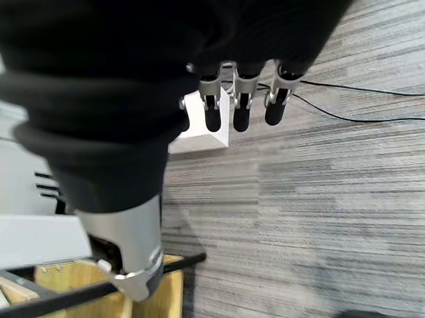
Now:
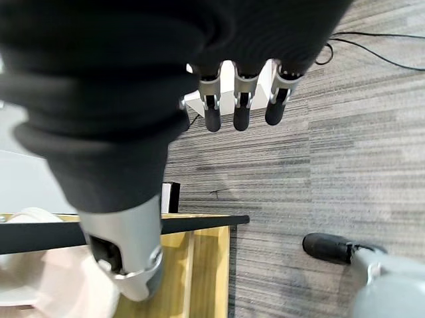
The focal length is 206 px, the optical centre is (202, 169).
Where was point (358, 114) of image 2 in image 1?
[300, 161]
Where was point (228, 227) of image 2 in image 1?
[181, 269]
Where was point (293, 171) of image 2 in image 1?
[244, 211]
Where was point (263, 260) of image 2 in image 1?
[216, 298]
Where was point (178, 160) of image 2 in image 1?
hidden
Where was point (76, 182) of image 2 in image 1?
on the gripper
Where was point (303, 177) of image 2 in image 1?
[253, 218]
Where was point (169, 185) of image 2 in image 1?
hidden
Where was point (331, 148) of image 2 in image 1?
[276, 192]
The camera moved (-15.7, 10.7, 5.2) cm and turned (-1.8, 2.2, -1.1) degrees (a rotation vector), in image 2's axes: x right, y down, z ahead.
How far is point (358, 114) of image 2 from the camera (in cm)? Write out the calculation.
Same point in image 1: (300, 161)
Lens distortion: small
With the camera's turn undone = (300, 161) rotated by (1.8, -2.2, 1.1) degrees = (291, 156)
Parallax in x = 291 - 358 = -67 px
Pixels from centre = 291 - 202 = 89 px
Depth = (focal length · move right - pixels from centre · move ahead) / parallax = (206 · (-15.7) - 89 · 5.2) / (-67) = (-3234.2 - 462.8) / (-67) = -3697 / (-67) = 55.2 cm
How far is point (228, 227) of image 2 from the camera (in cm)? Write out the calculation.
Same point in image 1: (181, 269)
Lens distortion: small
With the camera's turn undone = (181, 269) rotated by (1.8, -2.2, 1.1) degrees = (171, 261)
Parallax in x = 171 - 228 = -57 px
Pixels from centre = 171 - 202 = -31 px
Depth = (focal length · move right - pixels from centre · move ahead) / parallax = (206 · (-15.7) - (-31) · 5.2) / (-57) = (-3234.2 - (-161.2)) / (-57) = -3073 / (-57) = 53.9 cm
